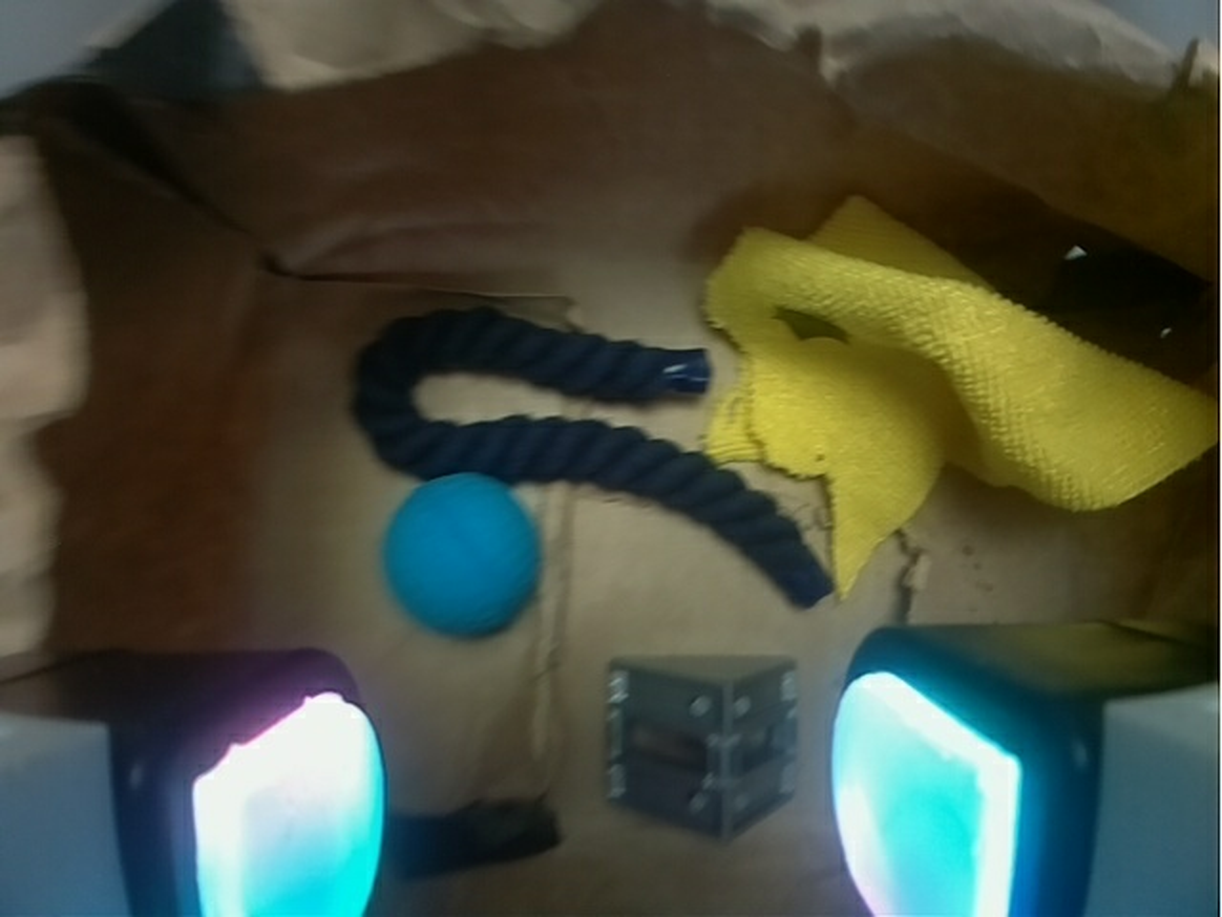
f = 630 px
Prompt: To grasp the grey metal plate, what opening width is needed in cm? No need to be exact. Digits only.
Response: 7

Prompt: How far is the yellow cloth at (917, 392) located from the blue ball at (461, 554) in cm? No need to be exact. Digits only.
Response: 16

Prompt: Give the depth of the grey metal plate relative to the camera. Use cm. No need to be exact. Digits only.
Response: 20

